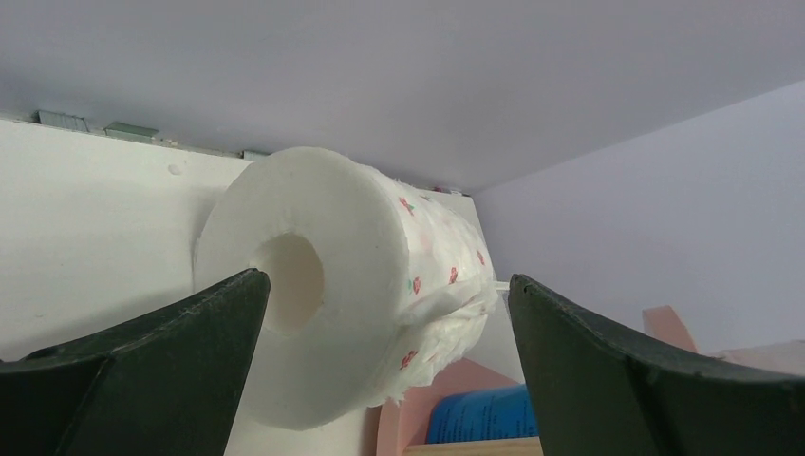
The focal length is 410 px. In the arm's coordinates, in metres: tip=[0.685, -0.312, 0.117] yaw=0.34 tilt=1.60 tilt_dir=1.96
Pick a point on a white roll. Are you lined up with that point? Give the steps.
White roll: pixel (370, 256)
Where the gripper would land, going straight down: (323, 300)
Offset right in the picture ≈ -0.011 m (measured in the arm's xy plane; from this camera angle, the point appears right of the landing spot)
Offset up in the picture ≈ 0.003 m
Picture right, in the arm's axes = (cos(yaw), sin(yaw)) = (cos(0.34), sin(0.34)) = (0.943, 0.333)
Picture up, in the arm's axes = (-sin(yaw), cos(yaw)) = (-0.333, 0.943)
Move = offset right · picture right + offset up · picture up = -0.011 · (0.943, 0.333) + 0.003 · (-0.333, 0.943) = (-0.011, -0.001) m
Target = tip + move = (0.685, -0.312) + (-0.011, -0.001) = (0.674, -0.313) m
Length of the move = √((-0.011)² + (-0.001)²) = 0.011 m
Lined up (within 0.02 m)? 0.011 < 0.02, so yes
